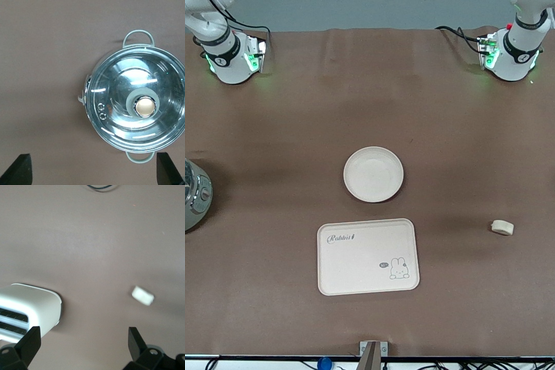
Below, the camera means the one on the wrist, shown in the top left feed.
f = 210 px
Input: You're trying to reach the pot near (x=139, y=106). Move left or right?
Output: right
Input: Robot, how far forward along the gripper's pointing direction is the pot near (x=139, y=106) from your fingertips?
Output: 24.8 cm
